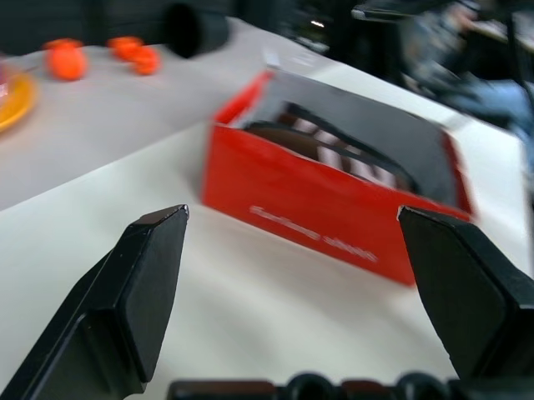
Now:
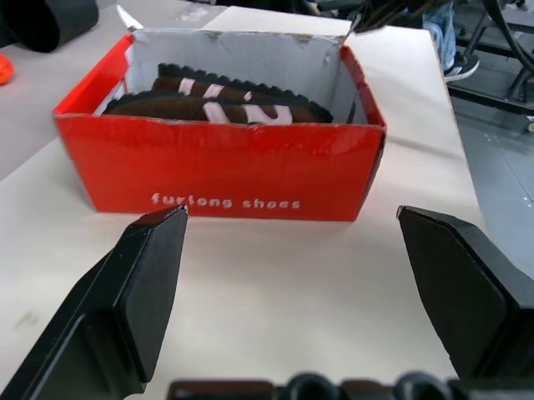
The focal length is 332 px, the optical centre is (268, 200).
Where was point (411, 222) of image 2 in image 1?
on the gripper
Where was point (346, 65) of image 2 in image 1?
[447, 152]
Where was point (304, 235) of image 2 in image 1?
[370, 286]
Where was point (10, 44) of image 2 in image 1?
[160, 43]
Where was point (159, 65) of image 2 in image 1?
[286, 102]
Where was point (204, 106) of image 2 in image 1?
[321, 149]
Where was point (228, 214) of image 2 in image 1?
[310, 245]
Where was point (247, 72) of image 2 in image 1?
[357, 131]
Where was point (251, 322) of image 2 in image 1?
[310, 344]
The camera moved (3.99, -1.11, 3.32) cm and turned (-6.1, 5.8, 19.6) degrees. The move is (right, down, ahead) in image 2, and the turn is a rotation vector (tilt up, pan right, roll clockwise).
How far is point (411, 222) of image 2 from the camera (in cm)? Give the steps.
Match in image 1: it moves with the camera, so can't triangulate
Estimated depth: about 9.7 cm
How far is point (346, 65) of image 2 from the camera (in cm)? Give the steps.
Match in image 1: (447, 152)
Lens distortion: small
With the camera's turn undone = (447, 152) rotated by (6.1, -5.8, -19.6) degrees = (379, 67)
Disparity in x = 379 - 346 = 33 px
Pixels from centre = 379 - 268 = 111 px
Depth = (focal length * move right - pixels from centre * move ahead) / disparity = (332 * 3.99 - 111 * 3.32) / 33 = (1324.68 - 368.52) / 33 = 956.16 / 33 = 29.0 cm
